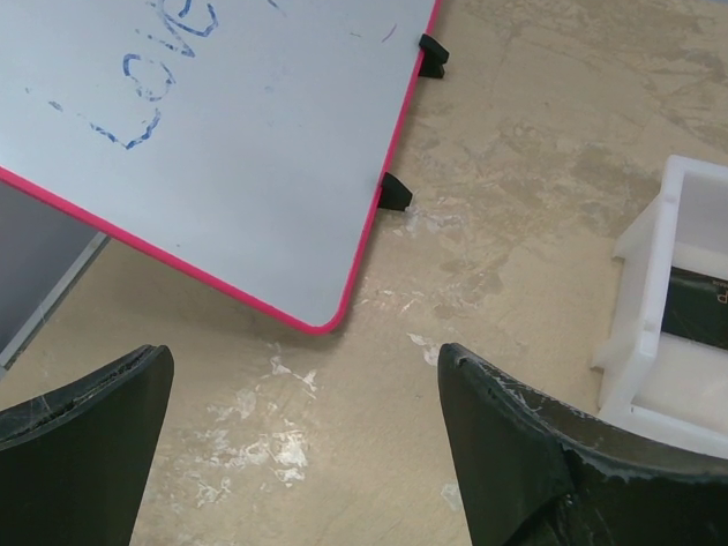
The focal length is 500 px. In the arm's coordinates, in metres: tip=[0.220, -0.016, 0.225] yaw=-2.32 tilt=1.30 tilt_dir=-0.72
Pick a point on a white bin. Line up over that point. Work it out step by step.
White bin: at (713, 401)
Going straight down, the gripper lands at: (342, 450)
Offset right in the picture ≈ 0.246 m
Offset up in the picture ≈ 0.028 m
Picture right, in the arm's axes = (cos(yaw), sin(yaw)) = (cos(-2.32), sin(-2.32)) = (-0.681, -0.732)
Picture up, in the arm's axes = (-sin(yaw), cos(yaw)) = (0.732, -0.681)
Move = offset right × picture right + offset up × picture up = 0.246 × (-0.681, -0.732) + 0.028 × (0.732, -0.681) = (-0.147, -0.199) m
New position = tip + move = (0.220, -0.016) + (-0.147, -0.199) = (0.073, -0.215) m
Distance to move = √((-0.147)² + (-0.199)²) = 0.247 m
Lined up to begin with (within 0.02 m)? 0.247 ≥ 0.02, so no
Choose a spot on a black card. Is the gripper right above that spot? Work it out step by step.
Black card: at (713, 304)
Going straight down, the gripper lands at: (342, 450)
Offset right in the picture ≈ 0.265 m
Offset up in the picture ≈ 0.094 m
Picture right, in the arm's axes = (cos(yaw), sin(yaw)) = (cos(-2.32), sin(-2.32)) = (-0.681, -0.732)
Picture up, in the arm's axes = (-sin(yaw), cos(yaw)) = (0.732, -0.681)
Move = offset right × picture right + offset up × picture up = 0.265 × (-0.681, -0.732) + 0.094 × (0.732, -0.681) = (-0.112, -0.258) m
New position = tip + move = (0.220, -0.016) + (-0.112, -0.258) = (0.108, -0.274) m
Distance to move = √((-0.112)² + (-0.258)²) = 0.281 m
Lined up (within 0.02 m)? 0.281 ≥ 0.02, so no
